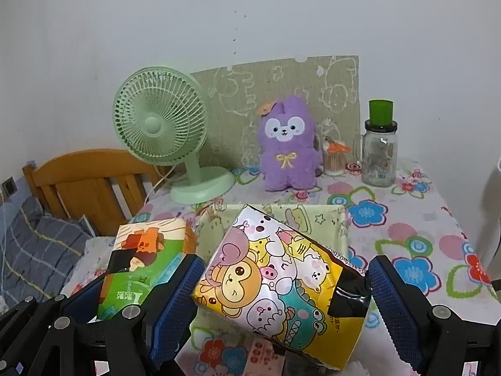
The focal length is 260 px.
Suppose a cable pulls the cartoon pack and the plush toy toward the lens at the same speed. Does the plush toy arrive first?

No.

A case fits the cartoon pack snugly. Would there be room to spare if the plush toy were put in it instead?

No.

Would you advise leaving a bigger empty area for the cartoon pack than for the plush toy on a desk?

No.

